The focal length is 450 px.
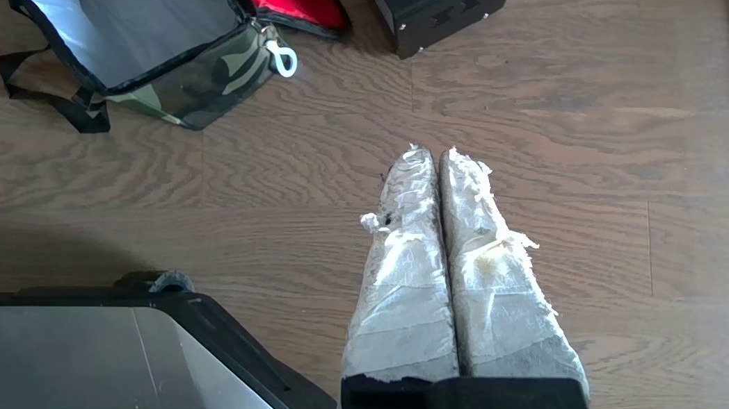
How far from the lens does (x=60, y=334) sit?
0.402m

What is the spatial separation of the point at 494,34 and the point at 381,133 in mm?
214

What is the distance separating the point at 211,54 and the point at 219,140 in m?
0.174

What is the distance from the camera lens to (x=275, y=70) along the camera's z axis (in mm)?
636

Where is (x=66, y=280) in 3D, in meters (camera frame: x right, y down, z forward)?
(-0.423, 0.108, 0.669)

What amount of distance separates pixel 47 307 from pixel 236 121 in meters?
0.337

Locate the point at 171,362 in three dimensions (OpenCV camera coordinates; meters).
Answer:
(-0.162, 0.133, 0.393)

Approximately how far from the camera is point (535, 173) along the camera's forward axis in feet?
1.949

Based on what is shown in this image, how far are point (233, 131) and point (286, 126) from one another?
7.8cm

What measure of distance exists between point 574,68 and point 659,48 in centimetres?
11.9

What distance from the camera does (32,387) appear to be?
40.7 cm

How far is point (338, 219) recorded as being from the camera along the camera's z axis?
0.626 m

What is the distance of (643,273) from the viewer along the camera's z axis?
570mm

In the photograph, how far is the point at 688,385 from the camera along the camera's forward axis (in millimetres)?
566

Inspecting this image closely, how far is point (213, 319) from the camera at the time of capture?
428 mm

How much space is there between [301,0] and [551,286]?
1.634 ft

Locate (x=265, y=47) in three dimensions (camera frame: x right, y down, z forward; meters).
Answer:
(-0.124, -0.197, 0.566)

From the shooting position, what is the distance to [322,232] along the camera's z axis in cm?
62.7
